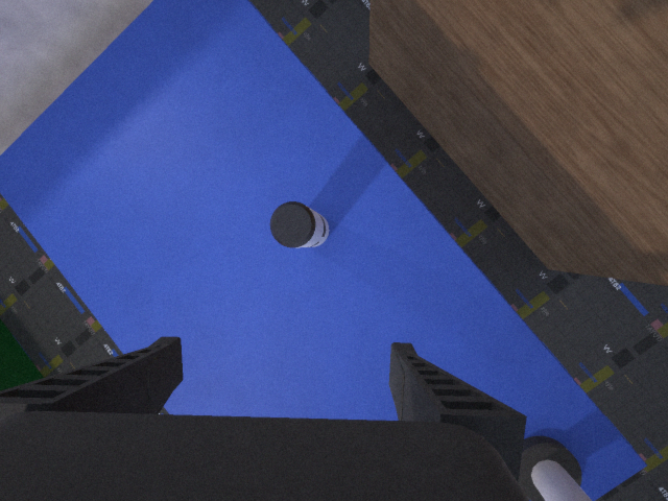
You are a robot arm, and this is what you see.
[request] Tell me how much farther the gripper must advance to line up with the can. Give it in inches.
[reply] 9 inches forward.
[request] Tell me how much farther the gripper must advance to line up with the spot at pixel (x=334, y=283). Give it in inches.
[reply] 13 inches forward.
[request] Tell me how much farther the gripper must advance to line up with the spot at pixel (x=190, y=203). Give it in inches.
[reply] 15 inches forward.
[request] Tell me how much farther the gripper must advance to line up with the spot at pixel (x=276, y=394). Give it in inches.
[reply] 13 inches forward.
